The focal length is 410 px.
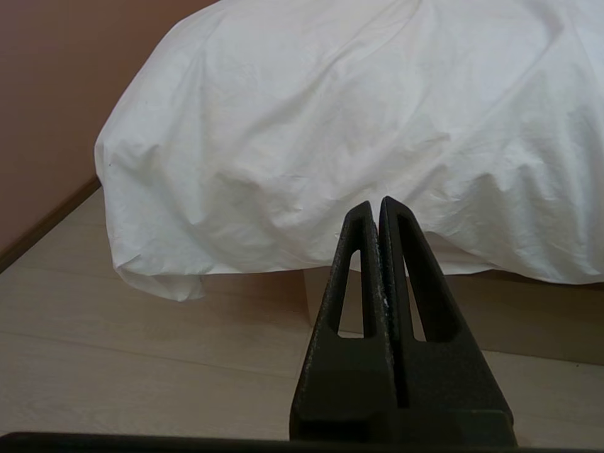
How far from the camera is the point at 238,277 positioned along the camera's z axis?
1.08m

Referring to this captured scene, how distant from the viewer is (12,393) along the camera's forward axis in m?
0.90

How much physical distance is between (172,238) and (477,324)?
1.968 ft

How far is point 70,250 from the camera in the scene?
1239 mm

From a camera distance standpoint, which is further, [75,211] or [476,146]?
[75,211]

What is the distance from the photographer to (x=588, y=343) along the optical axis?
2.475 feet

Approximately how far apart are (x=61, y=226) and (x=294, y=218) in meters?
1.06

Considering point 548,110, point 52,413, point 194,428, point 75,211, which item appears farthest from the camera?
point 75,211

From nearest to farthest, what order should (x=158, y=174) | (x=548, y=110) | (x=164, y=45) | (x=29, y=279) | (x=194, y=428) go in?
1. (x=548, y=110)
2. (x=158, y=174)
3. (x=164, y=45)
4. (x=194, y=428)
5. (x=29, y=279)

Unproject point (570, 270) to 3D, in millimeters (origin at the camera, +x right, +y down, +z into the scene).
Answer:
(356, 58, 512)

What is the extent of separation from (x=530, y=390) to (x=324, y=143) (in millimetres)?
650

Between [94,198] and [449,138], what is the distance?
1.28m

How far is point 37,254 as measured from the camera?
1240 millimetres

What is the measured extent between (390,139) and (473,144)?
0.315 ft

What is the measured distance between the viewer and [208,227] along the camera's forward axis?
59.9cm

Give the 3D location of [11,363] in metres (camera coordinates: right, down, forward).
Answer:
(-0.630, 0.301, 0.957)

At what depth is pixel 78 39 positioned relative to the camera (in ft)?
4.50

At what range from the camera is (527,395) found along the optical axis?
2.507 feet

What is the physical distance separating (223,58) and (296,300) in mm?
602

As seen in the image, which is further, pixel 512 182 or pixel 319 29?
pixel 319 29

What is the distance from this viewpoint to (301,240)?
1.850 feet

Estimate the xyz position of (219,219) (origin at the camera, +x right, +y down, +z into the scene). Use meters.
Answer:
(-0.114, -0.009, 0.591)
